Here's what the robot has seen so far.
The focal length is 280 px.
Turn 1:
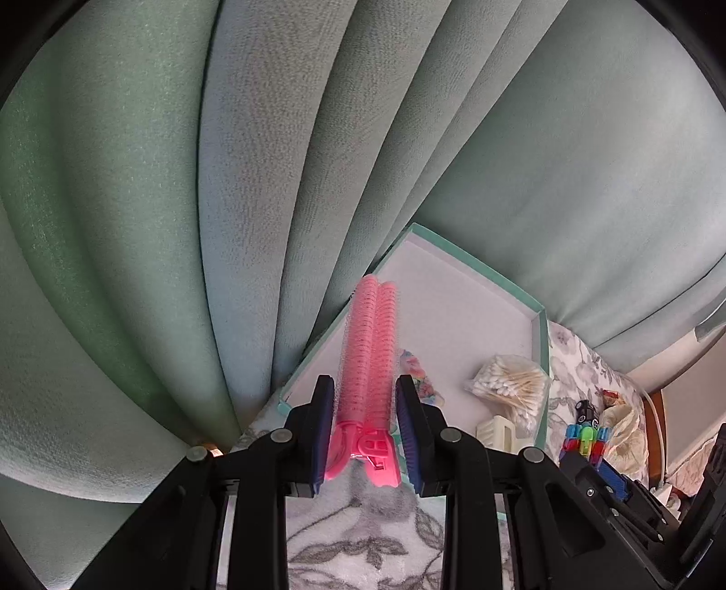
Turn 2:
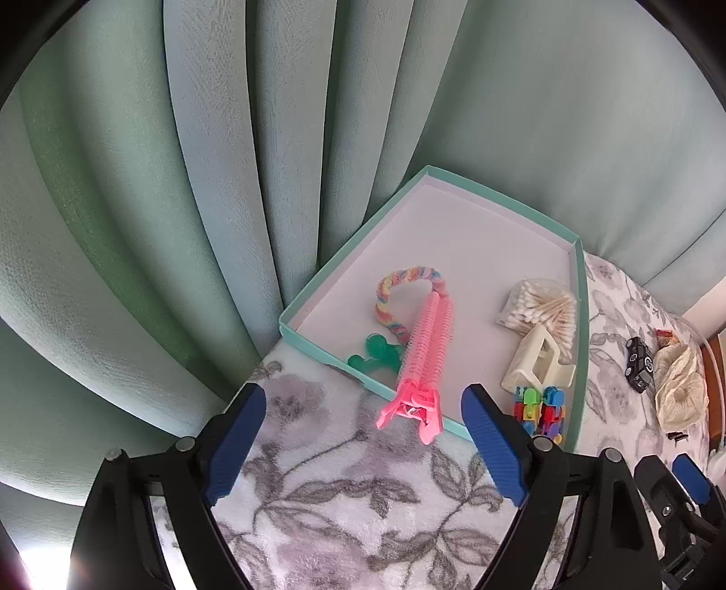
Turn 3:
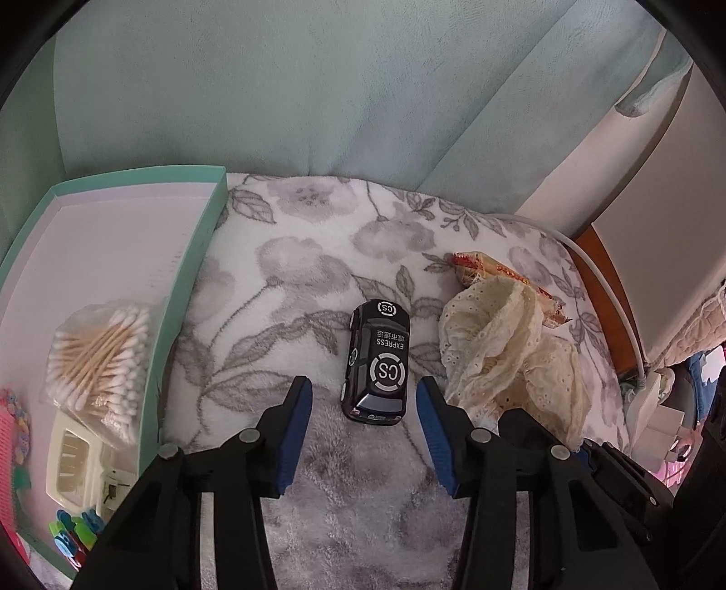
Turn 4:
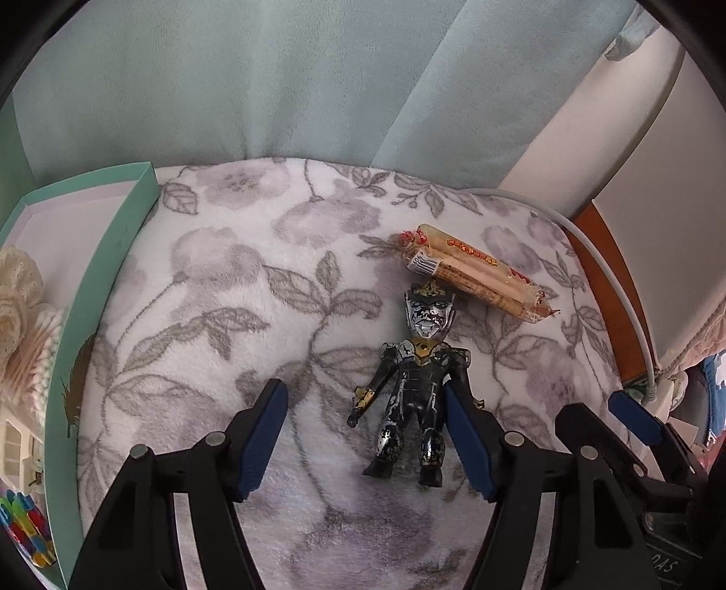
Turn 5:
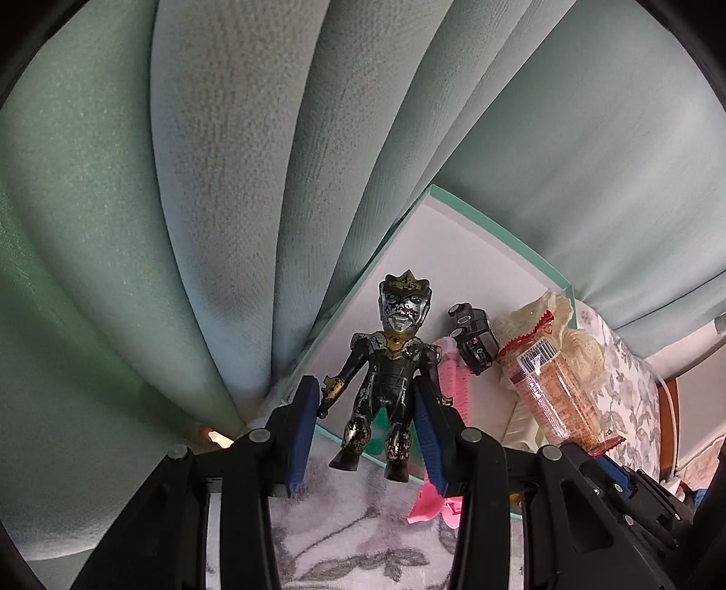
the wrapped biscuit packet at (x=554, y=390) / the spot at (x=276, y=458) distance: 17 centimetres
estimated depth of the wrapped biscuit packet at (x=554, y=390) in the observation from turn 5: 15 centimetres
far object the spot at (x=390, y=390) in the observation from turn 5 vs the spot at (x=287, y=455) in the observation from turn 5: the spot at (x=390, y=390) in the observation from turn 5
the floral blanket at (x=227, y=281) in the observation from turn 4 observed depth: 14 centimetres
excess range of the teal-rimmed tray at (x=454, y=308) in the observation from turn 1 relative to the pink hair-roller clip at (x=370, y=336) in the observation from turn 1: 19 centimetres
